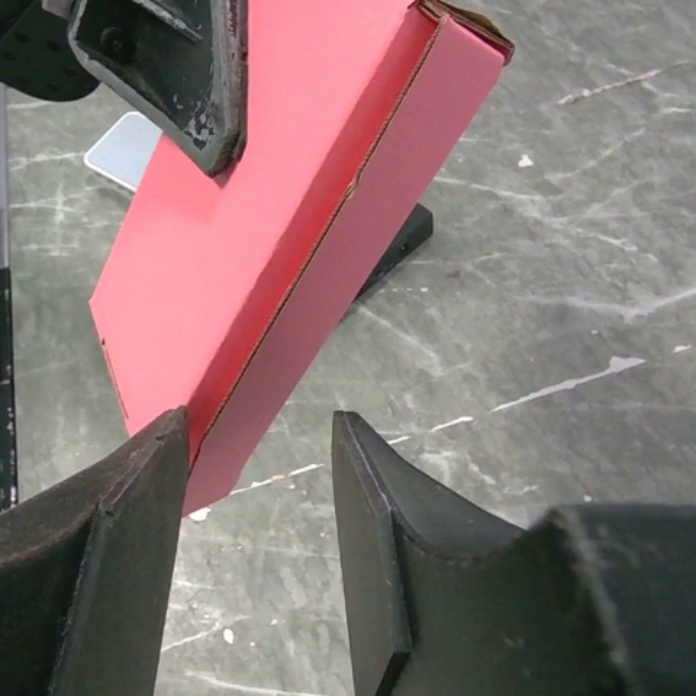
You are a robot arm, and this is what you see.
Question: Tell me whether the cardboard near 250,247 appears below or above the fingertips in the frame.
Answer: In the frame, the cardboard near 250,247 is above the fingertips.

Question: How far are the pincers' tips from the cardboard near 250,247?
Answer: It's 4.2 cm.

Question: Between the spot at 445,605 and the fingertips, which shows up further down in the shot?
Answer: The spot at 445,605 is further down in the shot.

